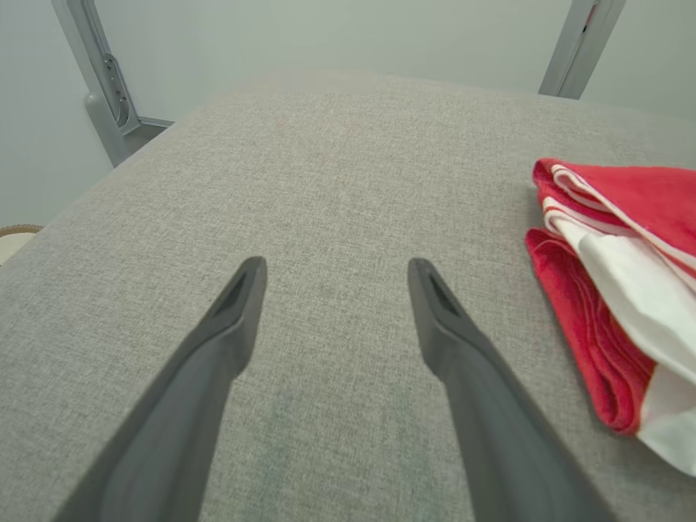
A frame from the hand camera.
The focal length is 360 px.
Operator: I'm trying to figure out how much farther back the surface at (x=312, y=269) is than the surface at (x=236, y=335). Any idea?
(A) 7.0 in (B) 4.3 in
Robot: B
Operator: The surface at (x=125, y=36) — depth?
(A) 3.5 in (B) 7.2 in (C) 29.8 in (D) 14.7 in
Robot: C
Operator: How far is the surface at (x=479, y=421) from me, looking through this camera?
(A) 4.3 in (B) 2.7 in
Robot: B
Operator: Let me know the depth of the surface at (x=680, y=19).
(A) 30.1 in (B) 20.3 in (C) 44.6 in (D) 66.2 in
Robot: B
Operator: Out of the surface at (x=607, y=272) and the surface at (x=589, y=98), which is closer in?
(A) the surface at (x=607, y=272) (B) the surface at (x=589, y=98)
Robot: A
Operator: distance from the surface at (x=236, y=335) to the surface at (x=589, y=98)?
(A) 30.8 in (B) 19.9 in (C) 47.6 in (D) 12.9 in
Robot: A
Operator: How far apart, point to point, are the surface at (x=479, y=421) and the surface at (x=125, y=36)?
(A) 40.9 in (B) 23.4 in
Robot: A
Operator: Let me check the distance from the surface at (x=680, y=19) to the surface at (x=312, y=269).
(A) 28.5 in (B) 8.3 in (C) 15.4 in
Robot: A
